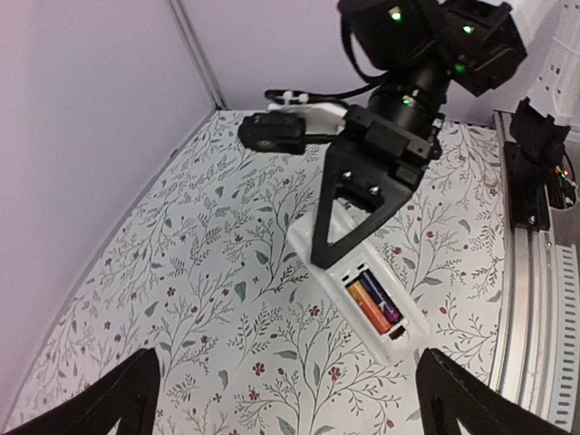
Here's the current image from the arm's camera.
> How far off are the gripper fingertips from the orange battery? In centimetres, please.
12.6cm.
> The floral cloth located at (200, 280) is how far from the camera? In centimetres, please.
46.8cm.
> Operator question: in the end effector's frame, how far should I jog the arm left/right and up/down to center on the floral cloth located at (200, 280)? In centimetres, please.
Left by 13.9cm, down by 20.6cm.
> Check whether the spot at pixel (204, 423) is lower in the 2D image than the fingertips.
Yes.
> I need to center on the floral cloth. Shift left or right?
Left.
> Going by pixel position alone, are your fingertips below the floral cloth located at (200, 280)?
Yes.
